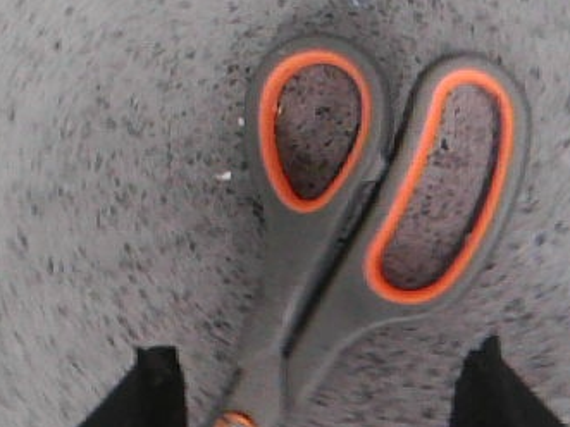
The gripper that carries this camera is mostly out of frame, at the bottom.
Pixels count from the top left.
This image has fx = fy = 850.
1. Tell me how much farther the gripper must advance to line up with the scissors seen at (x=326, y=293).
Something like 4.1 inches.
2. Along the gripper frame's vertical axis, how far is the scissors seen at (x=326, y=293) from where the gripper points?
Go 1.5 inches down.
